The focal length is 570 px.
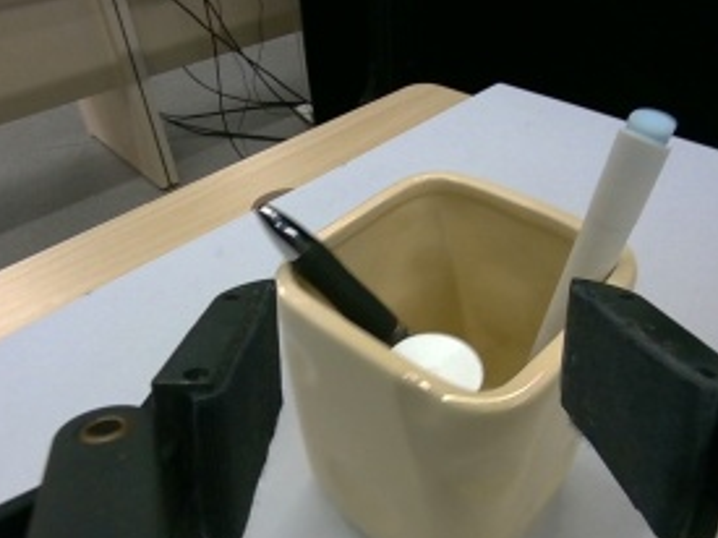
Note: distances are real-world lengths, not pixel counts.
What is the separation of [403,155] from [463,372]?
0.31 metres

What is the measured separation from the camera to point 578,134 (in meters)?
0.46

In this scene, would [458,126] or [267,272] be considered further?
[458,126]

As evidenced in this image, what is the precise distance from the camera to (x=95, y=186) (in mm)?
1845

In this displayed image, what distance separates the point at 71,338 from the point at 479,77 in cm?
106.3

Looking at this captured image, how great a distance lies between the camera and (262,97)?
219.9cm

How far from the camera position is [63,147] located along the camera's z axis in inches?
81.46

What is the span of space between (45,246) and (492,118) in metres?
1.50

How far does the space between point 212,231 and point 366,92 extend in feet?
3.88

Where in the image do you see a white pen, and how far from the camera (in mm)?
(612, 215), 143 mm

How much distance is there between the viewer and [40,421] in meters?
0.26

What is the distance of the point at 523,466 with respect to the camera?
0.457 feet

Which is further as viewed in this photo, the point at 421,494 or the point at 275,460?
the point at 275,460

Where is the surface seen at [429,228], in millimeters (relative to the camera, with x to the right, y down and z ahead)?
(26, -15, 205)

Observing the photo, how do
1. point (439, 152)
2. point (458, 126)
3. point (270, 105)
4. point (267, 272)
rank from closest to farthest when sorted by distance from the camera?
point (267, 272) < point (439, 152) < point (458, 126) < point (270, 105)

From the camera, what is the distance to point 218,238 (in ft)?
1.21

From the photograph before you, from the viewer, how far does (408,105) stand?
569 millimetres

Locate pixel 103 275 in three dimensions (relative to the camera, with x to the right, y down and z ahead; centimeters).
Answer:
(-17.0, 0.4, 38.2)

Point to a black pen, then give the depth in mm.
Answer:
(332, 280), 164 mm
